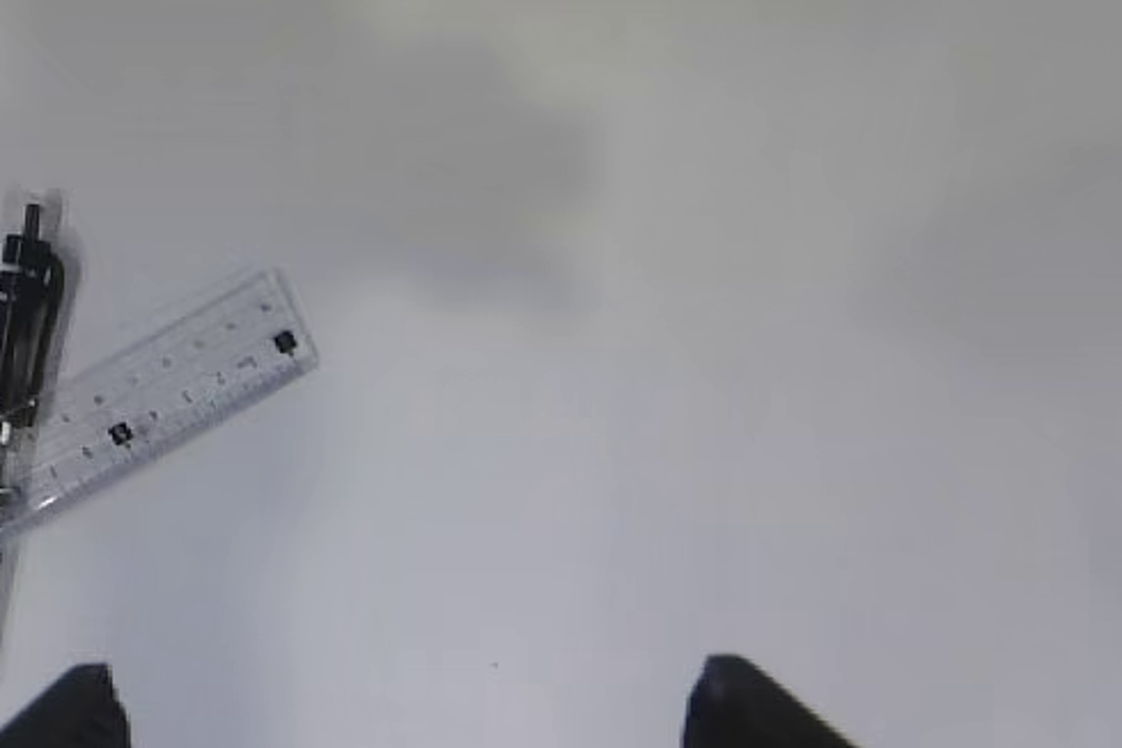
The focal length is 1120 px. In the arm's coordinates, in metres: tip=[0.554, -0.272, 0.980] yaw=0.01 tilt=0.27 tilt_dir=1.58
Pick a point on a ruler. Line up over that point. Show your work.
Ruler: at (30, 466)
Spot straight below the gripper: (387, 444)
Offset right in the image ≈ -0.095 m
Offset up in the image ≈ -0.004 m
Image right, in the arm's axes = (cos(yaw), sin(yaw)) = (cos(0.01), sin(0.01)) = (1.000, 0.010)
Image up, in the arm's axes = (-sin(yaw), cos(yaw)) = (-0.010, 1.000)
Move = offset right × image right + offset up × image up = -0.095 × (1.000, 0.010) + (-0.004) × (-0.010, 1.000) = (-0.095, -0.005) m
Goal = tip + move = (0.554, -0.272) + (-0.095, -0.005) = (0.459, -0.277) m
Distance to move = √((-0.095)² + (-0.005)²) = 0.095 m
Lined up before the move (within 0.02 m)? 0.095 ≥ 0.02, so no
